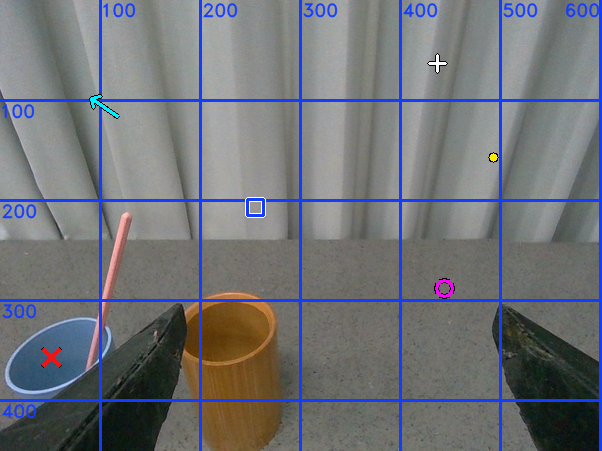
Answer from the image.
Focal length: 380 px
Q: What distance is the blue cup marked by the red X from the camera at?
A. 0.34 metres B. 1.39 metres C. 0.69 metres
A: A
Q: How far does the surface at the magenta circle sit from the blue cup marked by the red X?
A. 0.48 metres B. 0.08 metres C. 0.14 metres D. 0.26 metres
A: A
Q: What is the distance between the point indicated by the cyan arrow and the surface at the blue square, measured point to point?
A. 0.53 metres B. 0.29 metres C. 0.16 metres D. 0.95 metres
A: B
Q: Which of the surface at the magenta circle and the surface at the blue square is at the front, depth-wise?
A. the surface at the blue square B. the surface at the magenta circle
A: B
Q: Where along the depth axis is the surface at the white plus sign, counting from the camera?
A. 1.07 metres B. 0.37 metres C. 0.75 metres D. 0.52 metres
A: D
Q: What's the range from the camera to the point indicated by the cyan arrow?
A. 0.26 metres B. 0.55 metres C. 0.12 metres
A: B
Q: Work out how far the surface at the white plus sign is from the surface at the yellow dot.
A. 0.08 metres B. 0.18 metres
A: B
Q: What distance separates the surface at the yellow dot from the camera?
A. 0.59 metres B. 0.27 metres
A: A
